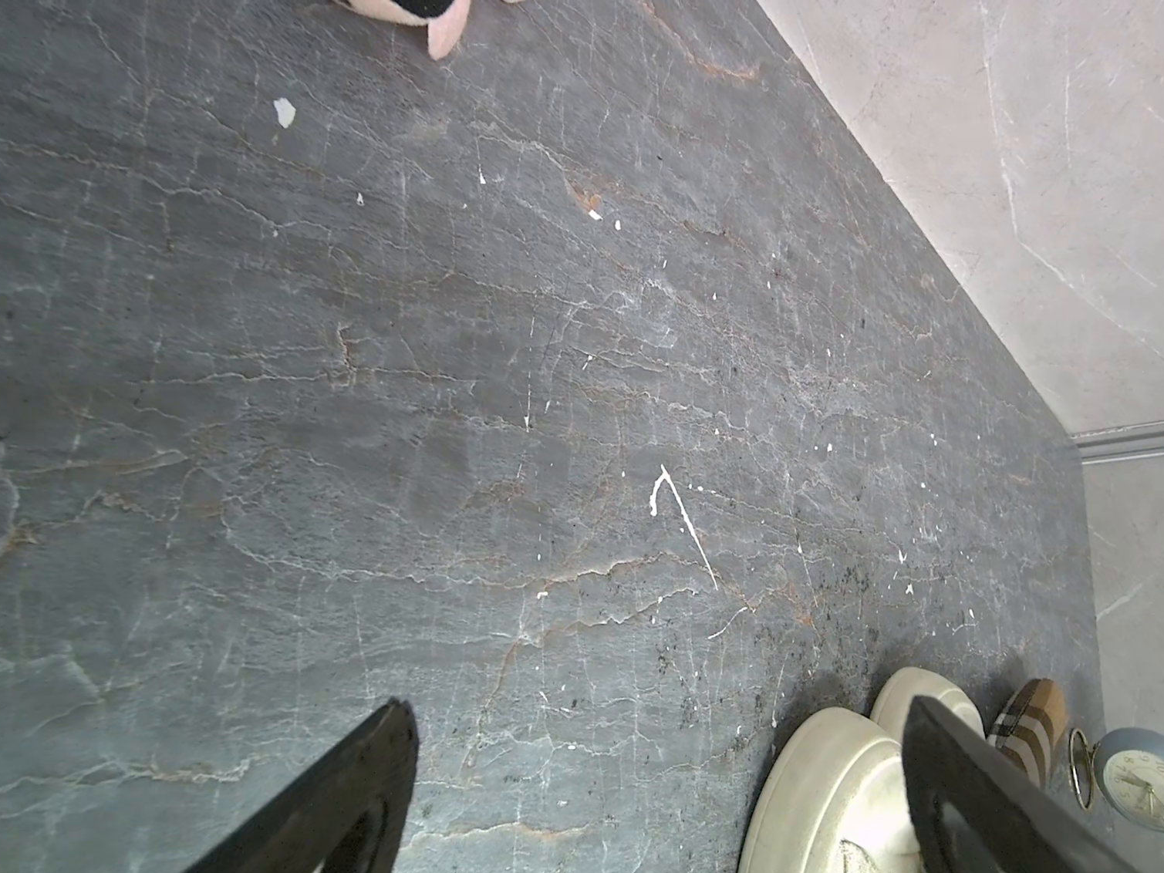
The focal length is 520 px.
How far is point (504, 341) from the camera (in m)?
0.224
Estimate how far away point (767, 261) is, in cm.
35.6
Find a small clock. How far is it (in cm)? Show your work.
Pixel: (1142, 769)
Opposite edges: (1126, 818), (1155, 732)
Apparent size = sqrt((1155 - 1126)**2 + (818 - 732)**2) = 91 px
Physical size ~ 8.8 cm
Depth = focal length * physical size / apparent size = 520 * 8.8 / 91 = 50.3 cm
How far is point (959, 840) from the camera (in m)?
0.080
